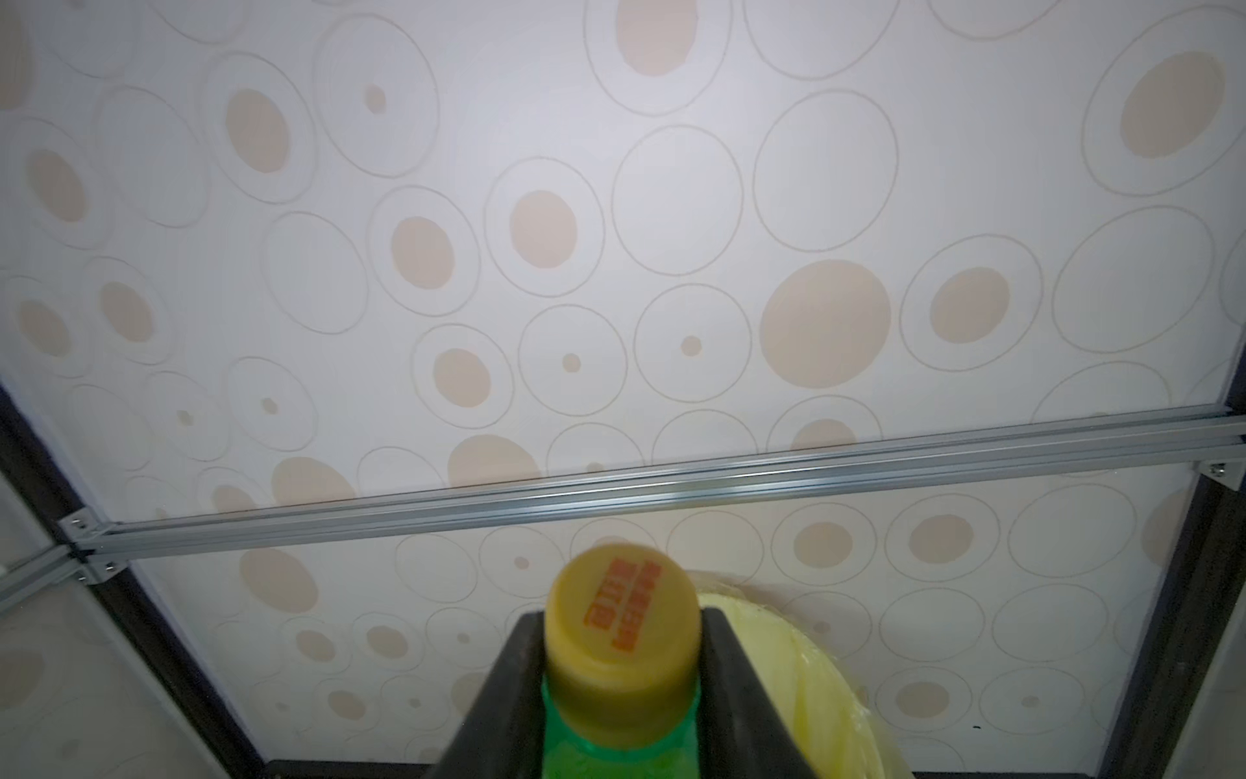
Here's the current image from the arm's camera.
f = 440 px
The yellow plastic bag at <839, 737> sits 36.3 cm from the camera.
